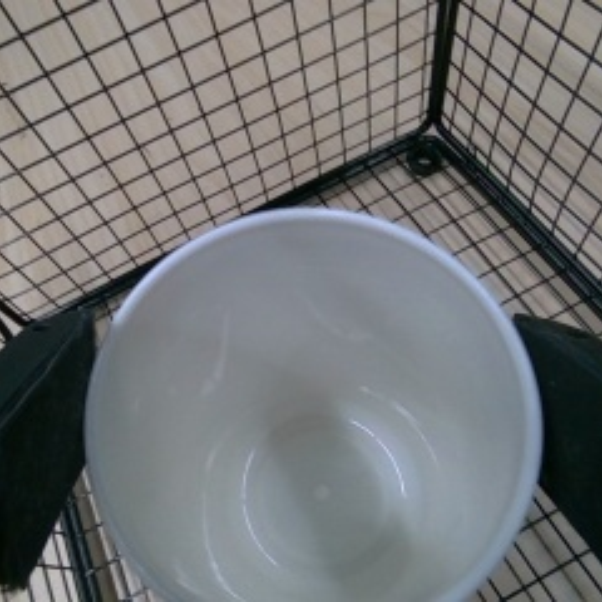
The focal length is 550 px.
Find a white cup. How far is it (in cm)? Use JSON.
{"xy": [314, 415], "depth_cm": 12.4}
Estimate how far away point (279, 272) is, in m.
0.097
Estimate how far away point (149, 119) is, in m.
0.293
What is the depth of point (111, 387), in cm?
8.8
